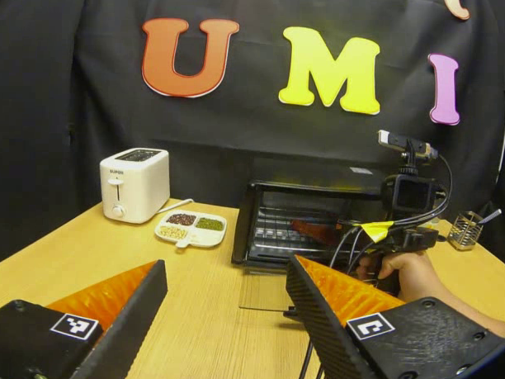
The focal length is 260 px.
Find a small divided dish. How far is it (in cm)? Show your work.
Pixel: (187, 229)
Endpoints: (156, 225), (224, 234)
Size in the image = √((224 - 156)² + (234 - 225)²) = 69 px
Physical size ≈ 14.7 cm
Distance = focal length · physical size / size in the image = 260 · 14.7 / 69 = 55.4 cm
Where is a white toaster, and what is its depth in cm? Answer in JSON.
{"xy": [136, 181], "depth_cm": 52.3}
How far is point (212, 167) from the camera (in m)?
0.777
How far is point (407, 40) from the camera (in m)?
0.691
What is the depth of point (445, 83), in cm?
66.1
